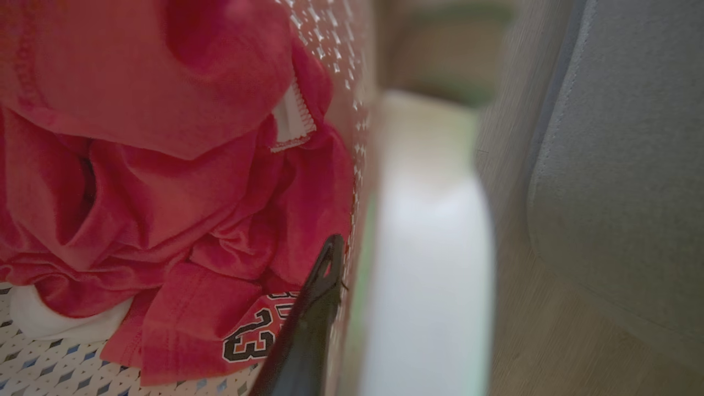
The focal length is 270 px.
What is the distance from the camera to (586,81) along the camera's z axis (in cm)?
22.2

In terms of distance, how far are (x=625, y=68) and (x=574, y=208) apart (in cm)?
10.7

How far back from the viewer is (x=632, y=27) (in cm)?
19.0

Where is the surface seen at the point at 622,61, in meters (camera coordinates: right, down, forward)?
(0.200, -0.100, 0.191)

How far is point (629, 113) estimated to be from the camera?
0.579ft

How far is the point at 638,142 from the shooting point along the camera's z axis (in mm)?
166

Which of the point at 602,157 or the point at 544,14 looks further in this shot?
the point at 544,14

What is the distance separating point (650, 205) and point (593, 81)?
0.12 meters

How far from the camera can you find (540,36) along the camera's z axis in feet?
1.12

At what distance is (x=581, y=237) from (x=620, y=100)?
10.0 cm

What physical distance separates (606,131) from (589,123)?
0.02 meters

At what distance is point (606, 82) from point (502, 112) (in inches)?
6.20

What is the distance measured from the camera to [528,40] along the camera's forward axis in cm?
34.2

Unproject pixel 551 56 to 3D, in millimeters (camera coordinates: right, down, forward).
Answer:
(258, -181, 343)

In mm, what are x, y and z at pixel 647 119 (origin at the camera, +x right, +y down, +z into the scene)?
(186, -49, 164)

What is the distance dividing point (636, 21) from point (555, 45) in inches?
6.77

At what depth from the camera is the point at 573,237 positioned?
0.20m

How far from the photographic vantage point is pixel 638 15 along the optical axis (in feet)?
0.62

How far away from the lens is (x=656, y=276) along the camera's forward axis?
146 mm
